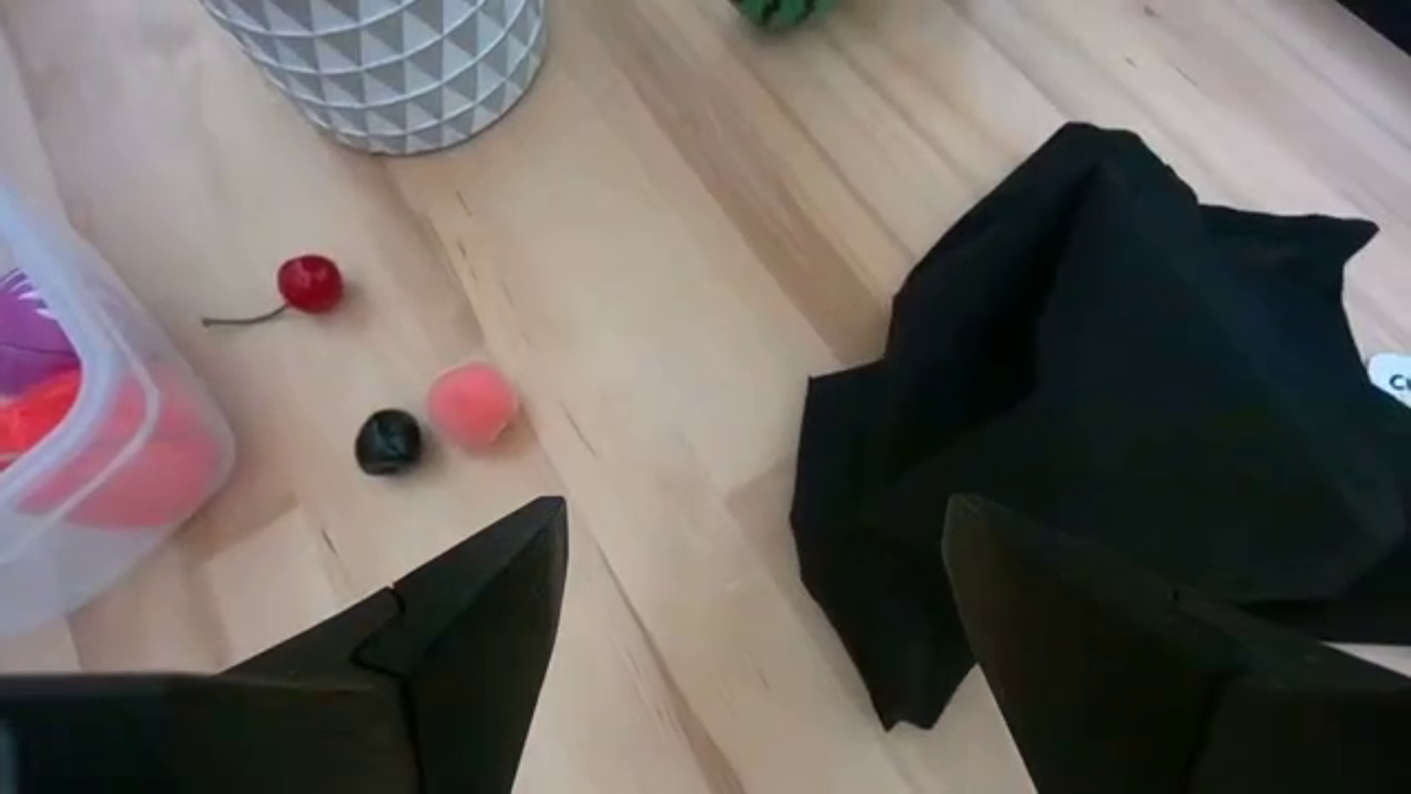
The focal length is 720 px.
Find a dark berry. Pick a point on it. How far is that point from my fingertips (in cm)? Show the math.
Where the fingertips would meet: at (772, 524), depth ~ 10.9 cm
Dark berry: at (389, 442), depth ~ 26.0 cm
Forward = object depth - fingertip depth = 26.0 - 10.9 = 15.1 cm
Right of the fingertips ~ -12.5 cm
Down from the fingertips ~ -0.4 cm
Total distance = sqrt(forward**2 + right**2 + down**2) = sqrt(15.1**2 + (-12.5)**2 + (-0.4)**2) = 19.6 cm
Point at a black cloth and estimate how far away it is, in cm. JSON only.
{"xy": [1103, 378], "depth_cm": 17.9}
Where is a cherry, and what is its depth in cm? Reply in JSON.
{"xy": [309, 281], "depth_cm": 28.4}
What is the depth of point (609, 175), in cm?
31.2
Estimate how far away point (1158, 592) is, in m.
0.07
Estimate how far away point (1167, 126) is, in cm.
30.6
